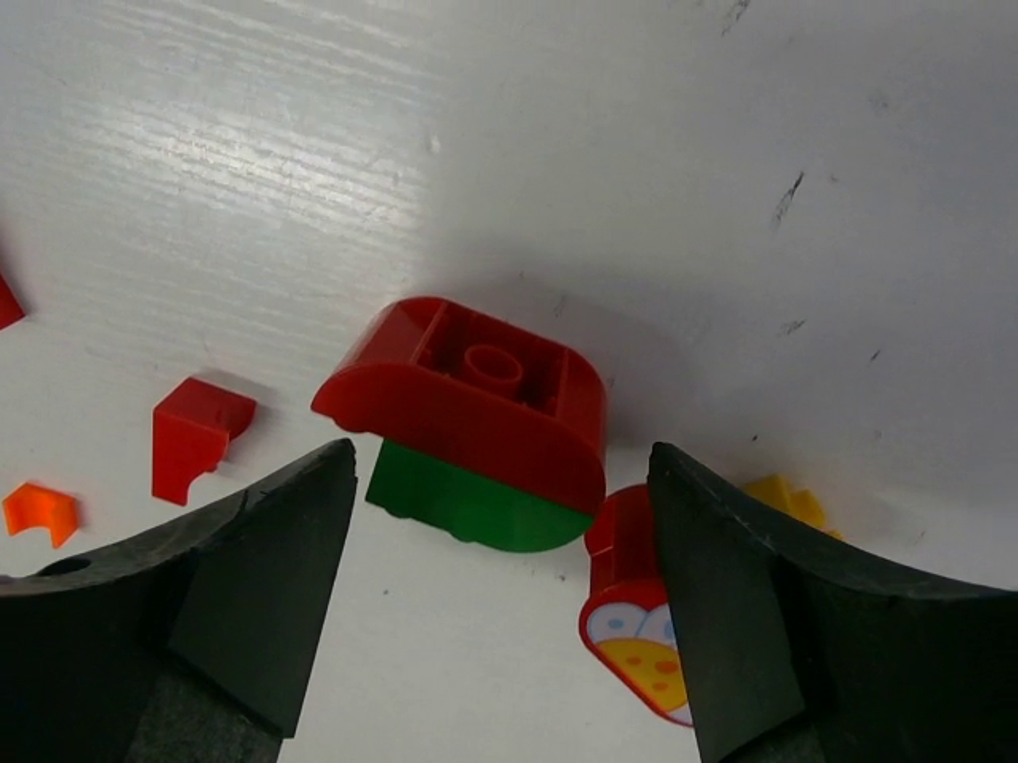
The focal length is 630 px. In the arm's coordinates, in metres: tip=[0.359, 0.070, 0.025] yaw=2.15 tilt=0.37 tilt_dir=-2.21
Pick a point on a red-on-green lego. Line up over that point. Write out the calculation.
Red-on-green lego: pixel (477, 390)
Going straight down, the gripper lands at: (499, 455)
Offset right in the picture ≈ -0.001 m
Offset up in the picture ≈ 0.029 m
Picture right, in the arm's axes = (cos(yaw), sin(yaw)) = (cos(2.15), sin(2.15)) = (-0.547, 0.837)
Picture up, in the arm's axes = (-sin(yaw), cos(yaw)) = (-0.837, -0.547)
Move = offset right * picture right + offset up * picture up = -0.001 * (-0.547, 0.837) + 0.029 * (-0.837, -0.547) = (-0.024, -0.017) m
Target = tip + move = (0.359, 0.070) + (-0.024, -0.017) = (0.335, 0.053) m
Length of the move = sqrt((-0.024)^2 + (-0.017)^2) = 0.029 m
Lined up before moving (within 0.02 m)? 0.029 >= 0.02, so no
